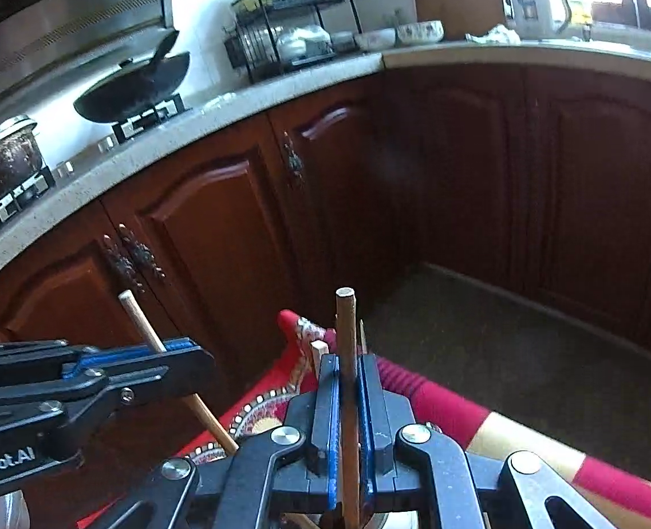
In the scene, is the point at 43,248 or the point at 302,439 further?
the point at 43,248

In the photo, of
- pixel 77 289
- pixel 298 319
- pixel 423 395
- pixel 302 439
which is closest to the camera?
pixel 302 439

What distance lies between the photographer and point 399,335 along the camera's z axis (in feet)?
3.403

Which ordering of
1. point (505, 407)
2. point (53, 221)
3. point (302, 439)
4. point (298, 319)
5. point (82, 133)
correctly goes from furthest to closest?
point (82, 133), point (505, 407), point (53, 221), point (298, 319), point (302, 439)

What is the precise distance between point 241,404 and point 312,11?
58.24 inches

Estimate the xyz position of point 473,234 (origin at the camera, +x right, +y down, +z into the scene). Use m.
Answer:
(0.435, -0.090, 0.977)

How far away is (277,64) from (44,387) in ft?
3.933

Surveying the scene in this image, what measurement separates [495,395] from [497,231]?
445 mm

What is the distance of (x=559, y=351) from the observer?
0.800 m

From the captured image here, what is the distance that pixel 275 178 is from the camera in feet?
2.593

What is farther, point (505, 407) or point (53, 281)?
point (505, 407)

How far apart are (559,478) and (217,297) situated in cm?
78.6

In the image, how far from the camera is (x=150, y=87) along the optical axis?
0.673m

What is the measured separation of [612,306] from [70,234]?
48.80 inches

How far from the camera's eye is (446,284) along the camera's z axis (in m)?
1.149

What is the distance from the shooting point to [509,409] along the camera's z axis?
0.736m

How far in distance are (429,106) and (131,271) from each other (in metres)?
0.817

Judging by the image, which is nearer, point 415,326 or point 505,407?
point 505,407

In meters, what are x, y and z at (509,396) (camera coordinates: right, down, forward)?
(0.464, 0.333, 0.764)

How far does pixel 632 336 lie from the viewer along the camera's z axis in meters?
0.668

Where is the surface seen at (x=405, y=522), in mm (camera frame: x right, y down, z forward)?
(52, 174, 188)

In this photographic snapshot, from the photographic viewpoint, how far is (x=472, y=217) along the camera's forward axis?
37.29 inches

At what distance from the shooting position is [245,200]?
75.7cm
